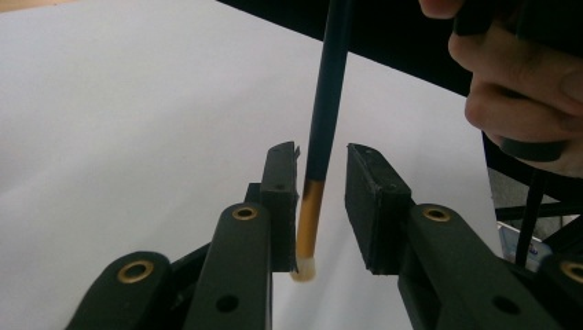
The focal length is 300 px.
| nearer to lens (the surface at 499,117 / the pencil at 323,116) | The pencil at 323,116. |
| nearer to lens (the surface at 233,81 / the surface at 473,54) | The surface at 473,54. |
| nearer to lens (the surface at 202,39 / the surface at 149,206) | The surface at 149,206. |
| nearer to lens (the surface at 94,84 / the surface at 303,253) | The surface at 303,253. |
